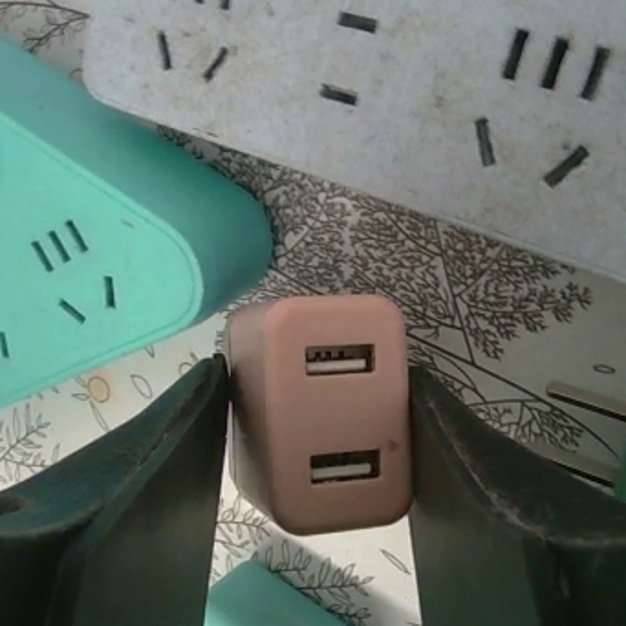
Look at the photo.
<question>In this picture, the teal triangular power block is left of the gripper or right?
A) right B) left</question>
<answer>B)</answer>
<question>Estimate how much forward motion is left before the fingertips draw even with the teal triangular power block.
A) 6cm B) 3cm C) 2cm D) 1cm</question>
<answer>B)</answer>
